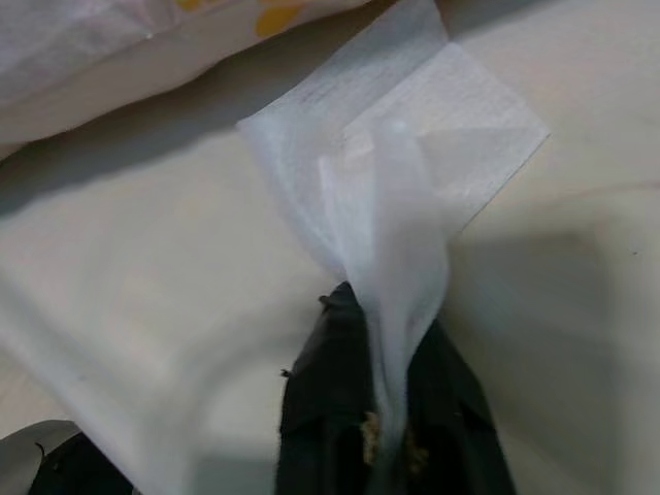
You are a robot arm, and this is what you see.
The estimated depth of the spot at (273, 32) from the camera is 11.5cm.
From the viewpoint of this photo, the spot at (483, 43) is 11.4cm away.
The spot at (500, 125) appears at a camera distance of 10.8cm.
As the crow flies, the spot at (424, 95) to the spot at (319, 85) is 2.9cm.
